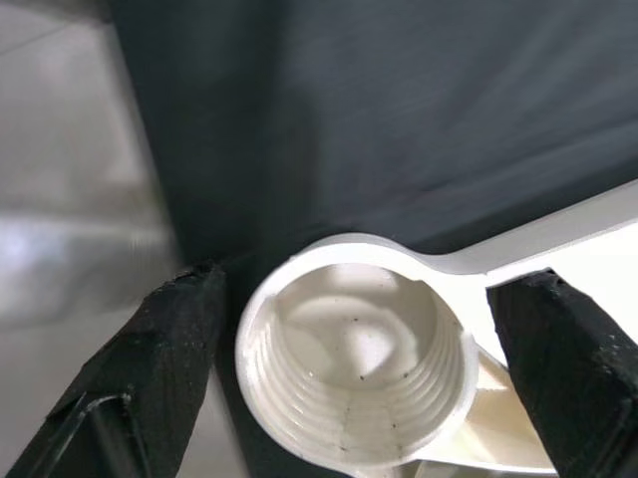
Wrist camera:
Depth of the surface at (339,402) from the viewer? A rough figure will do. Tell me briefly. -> From the lens, the surface at (339,402) is about 12 cm away.
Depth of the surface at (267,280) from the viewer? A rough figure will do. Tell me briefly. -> From the lens, the surface at (267,280) is about 10 cm away.
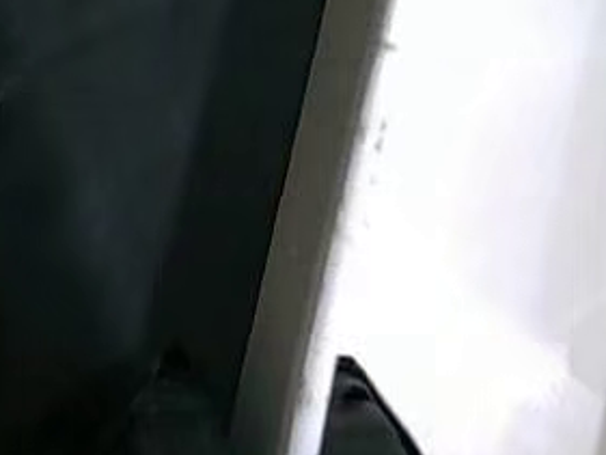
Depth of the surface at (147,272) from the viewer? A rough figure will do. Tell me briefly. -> From the lens, the surface at (147,272) is about 10 cm away.
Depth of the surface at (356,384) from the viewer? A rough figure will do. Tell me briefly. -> From the lens, the surface at (356,384) is about 8 cm away.
